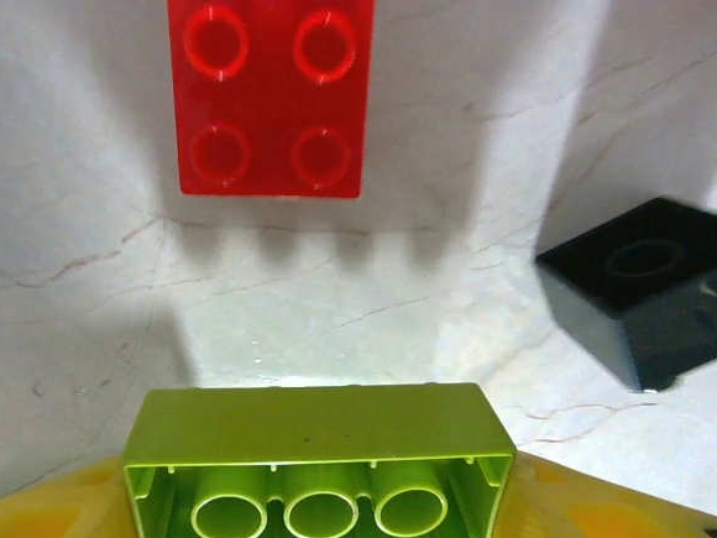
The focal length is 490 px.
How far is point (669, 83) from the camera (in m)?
0.098
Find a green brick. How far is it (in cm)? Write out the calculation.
Location: (278, 487)
Opposite edges: (128, 493), (504, 485)
Span in pixels = sqrt((504 - 128)^2 + (493 - 485)^2) = 376 px
Actual span ≈ 6.0 cm
Distance = focal length * actual span / span in pixels = 490 * 6.0 / 376 = 7.8 cm
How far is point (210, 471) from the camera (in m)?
0.079
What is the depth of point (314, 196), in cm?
8.4
